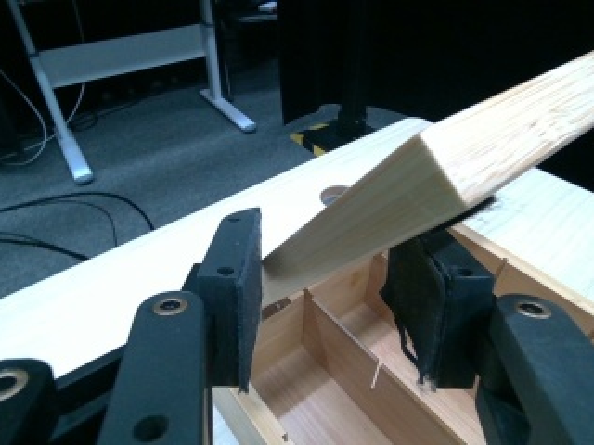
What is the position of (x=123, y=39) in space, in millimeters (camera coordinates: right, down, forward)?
(-761, -801, 1744)

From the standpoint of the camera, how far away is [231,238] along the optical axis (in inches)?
3.57

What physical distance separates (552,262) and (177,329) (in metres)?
0.44

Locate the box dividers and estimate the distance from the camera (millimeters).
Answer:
(335, 342), 280 millimeters

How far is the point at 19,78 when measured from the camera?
5.735ft

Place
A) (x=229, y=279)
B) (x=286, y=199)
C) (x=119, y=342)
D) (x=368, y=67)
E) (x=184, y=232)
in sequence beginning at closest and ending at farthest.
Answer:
(x=229, y=279) → (x=119, y=342) → (x=184, y=232) → (x=286, y=199) → (x=368, y=67)

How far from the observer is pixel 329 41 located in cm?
154.2

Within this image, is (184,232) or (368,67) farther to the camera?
(368,67)

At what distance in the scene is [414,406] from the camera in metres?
0.23

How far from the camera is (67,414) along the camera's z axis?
0.06m

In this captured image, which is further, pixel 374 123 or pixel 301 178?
pixel 374 123

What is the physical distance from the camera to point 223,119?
79.40 inches

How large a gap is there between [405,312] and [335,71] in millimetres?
1665

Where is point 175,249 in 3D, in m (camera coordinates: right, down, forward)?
(-0.126, 0.028, 0.416)

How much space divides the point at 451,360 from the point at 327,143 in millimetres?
1718

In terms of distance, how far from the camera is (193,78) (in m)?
2.44

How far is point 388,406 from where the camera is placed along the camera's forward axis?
0.25 metres

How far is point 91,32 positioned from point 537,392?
210.5 cm
